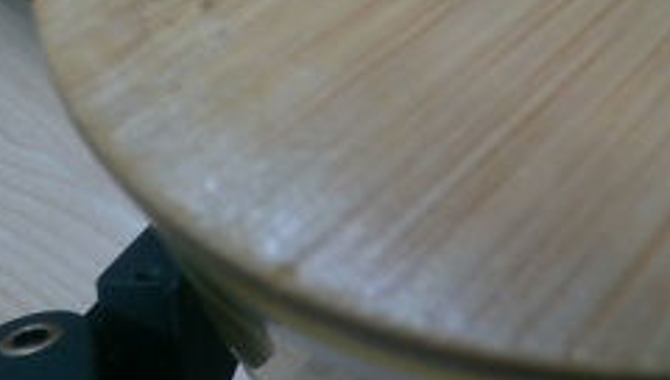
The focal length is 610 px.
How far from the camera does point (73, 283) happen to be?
0.24 meters

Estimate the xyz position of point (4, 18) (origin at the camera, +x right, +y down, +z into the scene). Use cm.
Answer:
(-16.2, -8.6, 32.0)

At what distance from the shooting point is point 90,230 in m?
0.25

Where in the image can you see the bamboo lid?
[548,82]

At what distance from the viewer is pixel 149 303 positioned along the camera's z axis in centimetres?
8.3

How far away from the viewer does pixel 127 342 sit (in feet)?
0.28

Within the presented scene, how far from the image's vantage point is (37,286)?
0.24 metres

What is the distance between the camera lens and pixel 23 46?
307 millimetres

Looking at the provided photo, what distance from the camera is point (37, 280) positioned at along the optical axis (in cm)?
23.9

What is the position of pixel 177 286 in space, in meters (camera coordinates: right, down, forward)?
(-0.020, 0.013, 0.084)

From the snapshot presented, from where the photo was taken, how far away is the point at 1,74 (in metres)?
0.30
